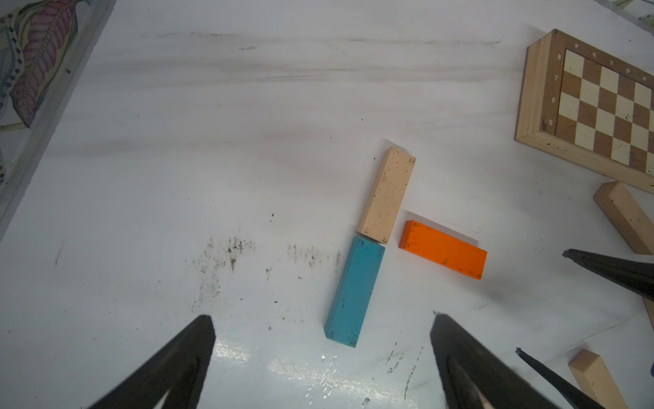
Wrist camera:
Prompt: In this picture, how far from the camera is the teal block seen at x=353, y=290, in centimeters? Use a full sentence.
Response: Relative to the camera, the teal block seen at x=353, y=290 sits at a depth of 21.1 cm.

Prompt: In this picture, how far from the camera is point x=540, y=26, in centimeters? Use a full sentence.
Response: Relative to the camera, point x=540, y=26 sits at a depth of 29.5 cm.

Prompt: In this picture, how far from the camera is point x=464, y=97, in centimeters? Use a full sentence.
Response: Relative to the camera, point x=464, y=97 sits at a depth of 26.7 cm.

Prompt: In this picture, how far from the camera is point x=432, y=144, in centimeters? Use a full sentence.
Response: Relative to the camera, point x=432, y=144 sits at a depth of 25.4 cm.

